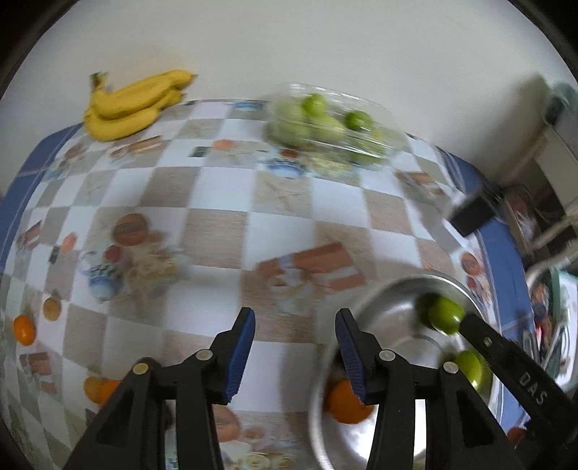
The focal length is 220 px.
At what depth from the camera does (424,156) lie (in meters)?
0.343

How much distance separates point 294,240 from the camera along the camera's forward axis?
0.217 meters

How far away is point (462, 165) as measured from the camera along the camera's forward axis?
0.382 metres

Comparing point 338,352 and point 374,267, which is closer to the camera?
point 338,352

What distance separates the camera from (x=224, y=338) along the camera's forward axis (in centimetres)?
8.7

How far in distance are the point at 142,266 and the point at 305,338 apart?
16.8cm

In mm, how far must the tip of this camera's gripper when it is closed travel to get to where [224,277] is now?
87

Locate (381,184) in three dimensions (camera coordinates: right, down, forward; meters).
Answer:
(0.121, -0.096, 0.278)

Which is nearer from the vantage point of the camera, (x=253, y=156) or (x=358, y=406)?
(x=358, y=406)

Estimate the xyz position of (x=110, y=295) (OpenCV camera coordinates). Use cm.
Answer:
(-18.0, 4.0, 16.0)

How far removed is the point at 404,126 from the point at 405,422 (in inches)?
18.90

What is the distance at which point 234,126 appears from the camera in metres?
0.285

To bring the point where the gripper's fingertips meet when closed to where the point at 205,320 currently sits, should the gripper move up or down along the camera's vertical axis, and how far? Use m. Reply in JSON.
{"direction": "down", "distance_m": 0.021}

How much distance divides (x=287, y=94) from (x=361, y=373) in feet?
1.155

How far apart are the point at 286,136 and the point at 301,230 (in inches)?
5.26

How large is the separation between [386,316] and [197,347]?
0.175 m

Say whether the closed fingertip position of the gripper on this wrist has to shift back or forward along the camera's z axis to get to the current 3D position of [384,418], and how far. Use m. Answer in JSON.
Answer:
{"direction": "back", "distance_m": 0.085}

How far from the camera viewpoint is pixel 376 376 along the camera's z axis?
69 millimetres

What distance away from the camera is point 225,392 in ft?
0.203

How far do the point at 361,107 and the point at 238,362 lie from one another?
389 millimetres

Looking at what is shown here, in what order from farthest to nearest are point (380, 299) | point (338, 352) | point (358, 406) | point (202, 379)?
point (380, 299), point (338, 352), point (358, 406), point (202, 379)

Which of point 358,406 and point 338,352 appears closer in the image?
point 358,406

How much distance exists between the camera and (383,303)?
19.0 centimetres

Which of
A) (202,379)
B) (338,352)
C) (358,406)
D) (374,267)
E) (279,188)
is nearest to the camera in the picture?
(202,379)

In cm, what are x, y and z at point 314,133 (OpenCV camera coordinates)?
(2.7, -15.1, 24.8)

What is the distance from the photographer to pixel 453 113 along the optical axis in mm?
300

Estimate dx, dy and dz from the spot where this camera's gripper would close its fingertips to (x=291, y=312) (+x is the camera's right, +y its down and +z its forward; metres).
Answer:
(-0.001, 0.015, 0.057)
